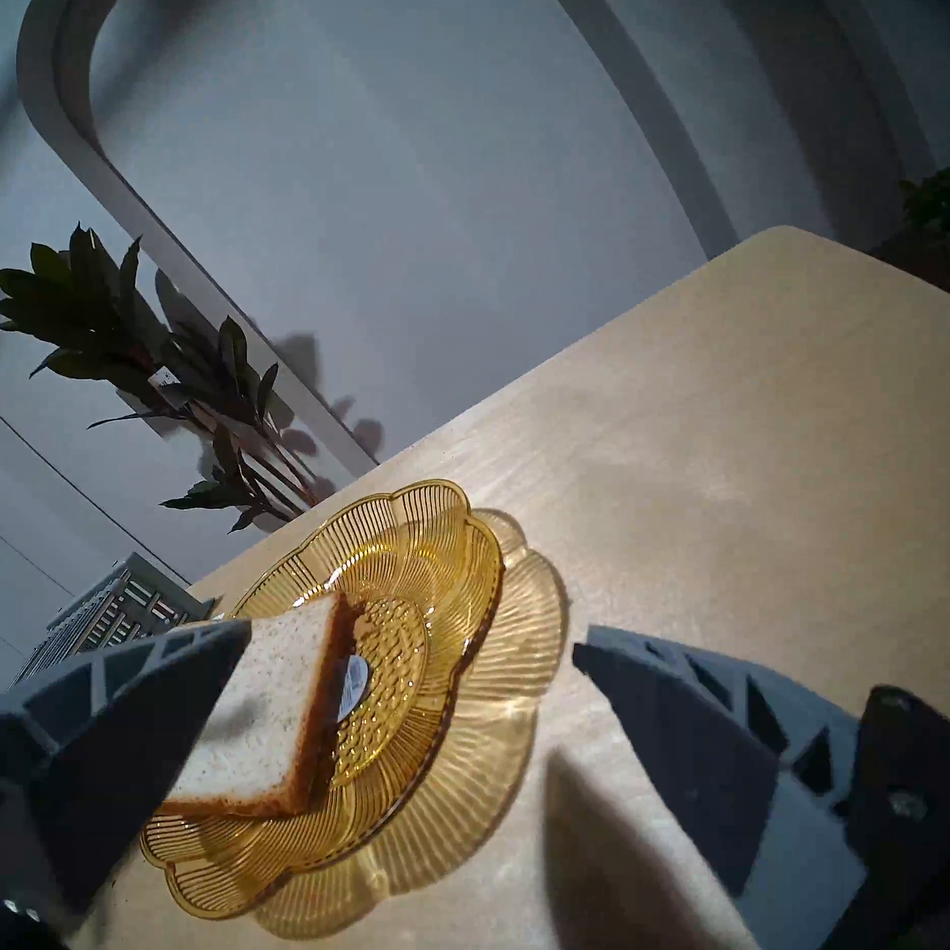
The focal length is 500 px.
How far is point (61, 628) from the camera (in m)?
0.456
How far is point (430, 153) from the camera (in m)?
1.203
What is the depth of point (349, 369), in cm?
176.5
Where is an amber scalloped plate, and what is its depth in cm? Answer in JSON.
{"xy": [412, 555], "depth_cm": 27.4}
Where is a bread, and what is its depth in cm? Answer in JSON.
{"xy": [253, 762], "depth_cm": 21.0}
